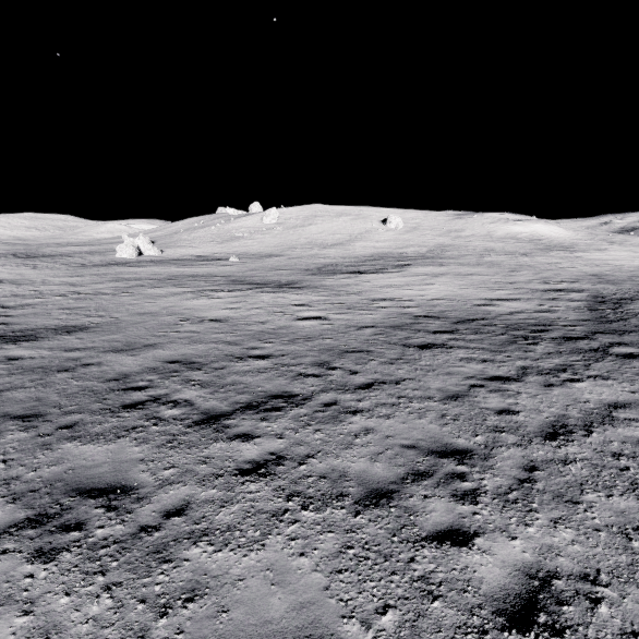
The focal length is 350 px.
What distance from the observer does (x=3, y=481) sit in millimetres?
5748

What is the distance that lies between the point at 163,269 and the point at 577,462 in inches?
1496

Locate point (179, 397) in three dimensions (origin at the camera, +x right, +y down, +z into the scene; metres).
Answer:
(-3.55, 1.98, 8.74)

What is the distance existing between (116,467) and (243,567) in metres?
3.31

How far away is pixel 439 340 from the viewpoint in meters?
13.1

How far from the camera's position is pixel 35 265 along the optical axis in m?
39.1

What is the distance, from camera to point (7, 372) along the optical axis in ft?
34.6

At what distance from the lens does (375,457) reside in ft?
20.6

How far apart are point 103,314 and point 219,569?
17521 mm

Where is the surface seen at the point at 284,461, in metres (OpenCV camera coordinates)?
(-0.64, 2.56, 6.18)

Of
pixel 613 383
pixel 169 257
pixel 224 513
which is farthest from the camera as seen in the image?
pixel 169 257

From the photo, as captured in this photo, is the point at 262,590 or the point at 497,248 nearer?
the point at 262,590

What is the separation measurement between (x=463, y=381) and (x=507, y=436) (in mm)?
2714

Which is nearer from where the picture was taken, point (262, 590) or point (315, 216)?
point (262, 590)

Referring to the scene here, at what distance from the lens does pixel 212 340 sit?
44.3 feet

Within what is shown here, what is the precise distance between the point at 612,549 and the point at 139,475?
22.9 feet

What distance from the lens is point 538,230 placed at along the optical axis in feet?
196

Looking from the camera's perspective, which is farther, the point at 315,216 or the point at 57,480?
the point at 315,216

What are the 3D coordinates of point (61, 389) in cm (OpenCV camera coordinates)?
(-694, 190, 927)

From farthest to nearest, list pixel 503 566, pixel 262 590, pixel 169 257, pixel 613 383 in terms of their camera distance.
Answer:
pixel 169 257 > pixel 613 383 > pixel 503 566 > pixel 262 590

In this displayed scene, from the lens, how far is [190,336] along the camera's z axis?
1412 centimetres

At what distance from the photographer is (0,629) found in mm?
3516

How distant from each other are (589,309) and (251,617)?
2073 cm
